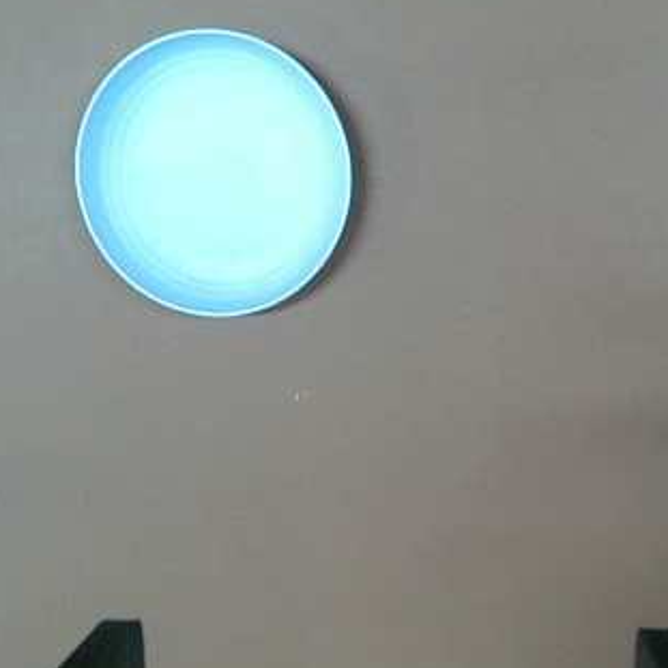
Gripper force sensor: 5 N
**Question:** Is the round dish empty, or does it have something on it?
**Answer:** It's empty.

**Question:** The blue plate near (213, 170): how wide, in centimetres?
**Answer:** 19.9

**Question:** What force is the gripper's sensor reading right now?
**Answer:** 5 N

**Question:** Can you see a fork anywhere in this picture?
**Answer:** No, there is no fork in view.

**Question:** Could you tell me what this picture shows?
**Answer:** A round light blue plate rests on a plain brownish-grey surface, with the dark tips of a gripper showing at the bottom edge.

